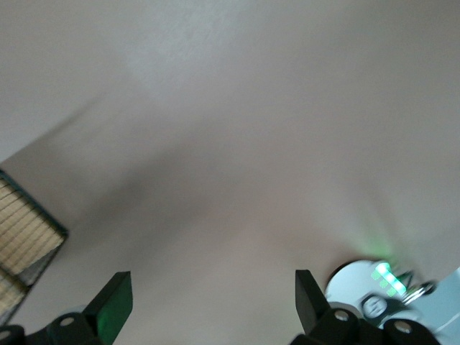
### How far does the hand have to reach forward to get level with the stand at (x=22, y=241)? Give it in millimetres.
256 mm.

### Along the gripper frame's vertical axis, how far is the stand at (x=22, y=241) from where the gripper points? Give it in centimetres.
Down by 7 cm.

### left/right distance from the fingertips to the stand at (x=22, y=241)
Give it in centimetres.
Left by 31 cm.

